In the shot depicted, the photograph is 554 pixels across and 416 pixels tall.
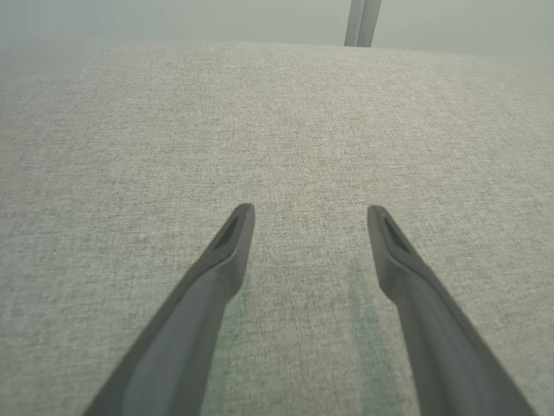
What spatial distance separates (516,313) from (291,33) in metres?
0.64

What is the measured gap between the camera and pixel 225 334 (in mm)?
105

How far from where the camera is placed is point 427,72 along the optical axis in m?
0.26

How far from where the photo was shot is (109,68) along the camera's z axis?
239 millimetres

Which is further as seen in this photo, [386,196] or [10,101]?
[10,101]

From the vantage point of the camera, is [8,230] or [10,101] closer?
[8,230]

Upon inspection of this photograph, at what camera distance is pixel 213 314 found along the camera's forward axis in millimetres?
76

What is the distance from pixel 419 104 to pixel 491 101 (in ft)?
0.24

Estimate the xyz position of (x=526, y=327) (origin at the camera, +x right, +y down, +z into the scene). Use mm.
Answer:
(102, 50, 105)

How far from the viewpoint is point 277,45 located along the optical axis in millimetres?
303

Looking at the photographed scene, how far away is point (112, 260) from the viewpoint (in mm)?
121

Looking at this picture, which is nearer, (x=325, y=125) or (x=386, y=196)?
(x=386, y=196)

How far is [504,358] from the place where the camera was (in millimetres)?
99

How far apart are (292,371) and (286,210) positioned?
0.07 m

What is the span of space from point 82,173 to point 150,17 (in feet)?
1.79

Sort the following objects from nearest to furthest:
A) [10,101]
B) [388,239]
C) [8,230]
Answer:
[388,239], [8,230], [10,101]

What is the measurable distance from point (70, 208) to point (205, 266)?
0.10 metres

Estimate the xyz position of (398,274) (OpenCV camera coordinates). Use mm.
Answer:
(33, 18, 76)

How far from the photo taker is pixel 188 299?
7.1cm

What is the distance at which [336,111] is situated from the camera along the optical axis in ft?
0.65

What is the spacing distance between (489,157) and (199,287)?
19.1 centimetres

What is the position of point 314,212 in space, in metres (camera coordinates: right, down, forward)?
(0.018, 0.002, 0.138)

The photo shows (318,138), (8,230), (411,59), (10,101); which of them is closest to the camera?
(8,230)
